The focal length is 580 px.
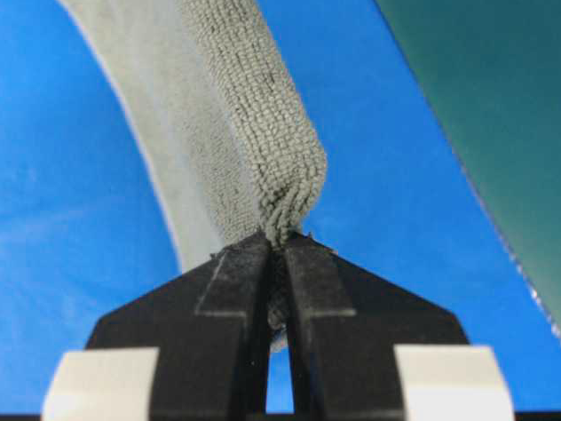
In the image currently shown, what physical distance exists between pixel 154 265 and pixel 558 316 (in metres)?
0.301

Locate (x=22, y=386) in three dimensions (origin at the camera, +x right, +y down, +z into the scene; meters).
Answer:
(-0.165, 0.113, 0.367)

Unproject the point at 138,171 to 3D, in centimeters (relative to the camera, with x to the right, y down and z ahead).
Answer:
(-10.0, -2.7, 40.5)

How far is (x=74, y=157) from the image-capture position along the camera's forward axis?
404 mm

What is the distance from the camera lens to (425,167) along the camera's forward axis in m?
0.459

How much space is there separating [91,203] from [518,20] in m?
0.331

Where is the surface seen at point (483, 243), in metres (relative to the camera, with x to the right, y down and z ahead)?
(0.158, 0.026, 0.451)

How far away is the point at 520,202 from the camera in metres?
0.447

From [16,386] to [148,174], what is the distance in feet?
0.535

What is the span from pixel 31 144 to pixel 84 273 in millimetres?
99

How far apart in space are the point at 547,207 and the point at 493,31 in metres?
0.139

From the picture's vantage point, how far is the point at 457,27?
43.1 centimetres

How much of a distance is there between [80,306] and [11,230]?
0.071m

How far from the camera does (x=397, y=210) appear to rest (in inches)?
17.66

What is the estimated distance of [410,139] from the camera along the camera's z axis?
46.2 centimetres

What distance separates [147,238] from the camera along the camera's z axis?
401 mm

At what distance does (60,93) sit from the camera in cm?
40.8

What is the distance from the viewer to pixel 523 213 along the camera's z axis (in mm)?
447
